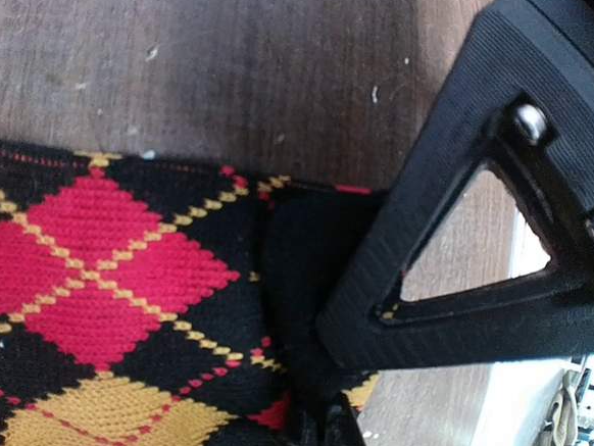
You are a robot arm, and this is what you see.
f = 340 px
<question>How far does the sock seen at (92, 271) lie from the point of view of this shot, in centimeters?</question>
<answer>~5 cm</answer>
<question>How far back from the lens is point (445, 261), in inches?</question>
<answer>~5 in</answer>
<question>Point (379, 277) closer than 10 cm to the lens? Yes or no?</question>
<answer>yes</answer>
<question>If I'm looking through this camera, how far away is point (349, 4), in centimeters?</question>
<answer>~9 cm</answer>
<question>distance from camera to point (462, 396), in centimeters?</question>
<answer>~17 cm</answer>
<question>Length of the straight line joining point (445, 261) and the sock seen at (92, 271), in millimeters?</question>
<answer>~125 mm</answer>
